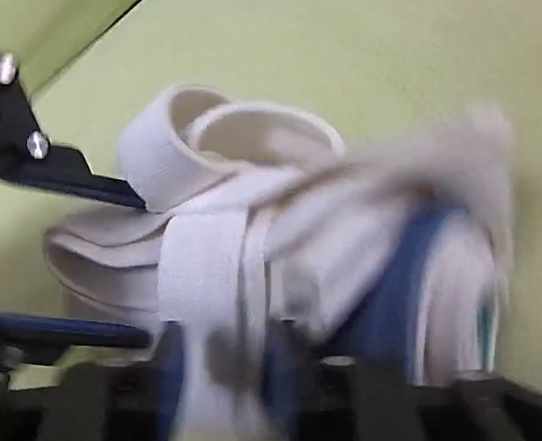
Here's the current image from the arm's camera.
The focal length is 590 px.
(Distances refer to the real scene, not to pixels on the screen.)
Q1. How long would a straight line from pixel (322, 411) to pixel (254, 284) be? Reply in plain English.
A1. The distance is about 4.7 cm.

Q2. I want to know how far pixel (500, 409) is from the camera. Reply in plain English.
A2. 8.2 cm.

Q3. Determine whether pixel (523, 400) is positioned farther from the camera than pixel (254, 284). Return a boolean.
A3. False

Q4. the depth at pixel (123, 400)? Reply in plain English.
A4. Pixel (123, 400) sits about 9.4 cm away.

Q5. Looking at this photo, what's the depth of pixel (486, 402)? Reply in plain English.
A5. 8.4 cm from the camera.

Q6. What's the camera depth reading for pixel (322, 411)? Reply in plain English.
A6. Maybe 9.5 cm.

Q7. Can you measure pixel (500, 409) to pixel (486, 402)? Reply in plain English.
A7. The distance is about 0.3 cm.

